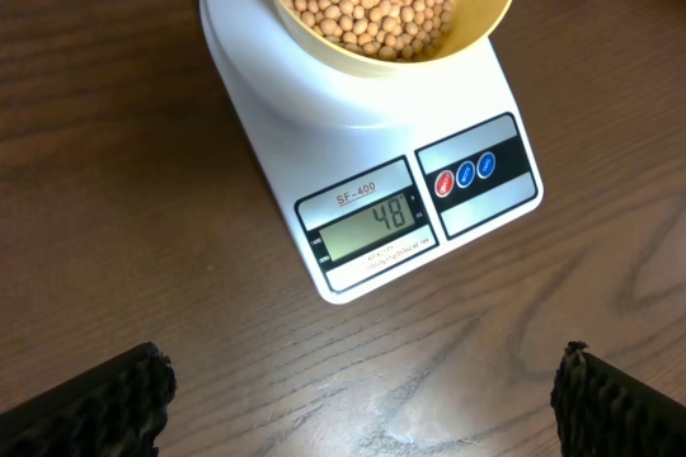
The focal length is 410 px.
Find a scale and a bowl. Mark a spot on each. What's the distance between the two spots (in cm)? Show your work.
Scale: pixel (396, 158), depth ≈ 22.8 cm
Bowl: pixel (470, 31), depth ≈ 18.4 cm
Gap across the image ≈ 5.8 cm
Depth gap = 22.8 - 18.4 = 4.4 cm
Total distance = sqrt(gap across the image^2 + depth gap^2) = sqrt(5.8^2 + 4.4^2) = 7.3 cm
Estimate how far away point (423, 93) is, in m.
0.22
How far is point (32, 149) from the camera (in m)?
0.21
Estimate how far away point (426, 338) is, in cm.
25.0
